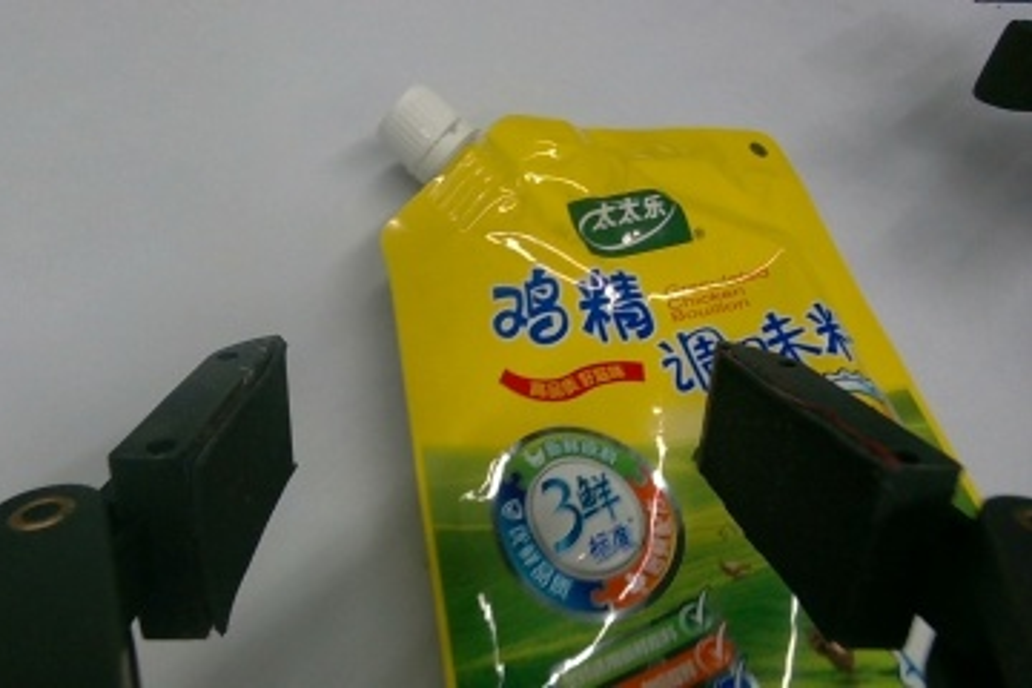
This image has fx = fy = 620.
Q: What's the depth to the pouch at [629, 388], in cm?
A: 15.7
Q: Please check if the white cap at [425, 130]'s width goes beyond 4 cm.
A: No
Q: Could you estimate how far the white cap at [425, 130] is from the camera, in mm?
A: 168
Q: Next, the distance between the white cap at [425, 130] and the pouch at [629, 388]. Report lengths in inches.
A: 3.4
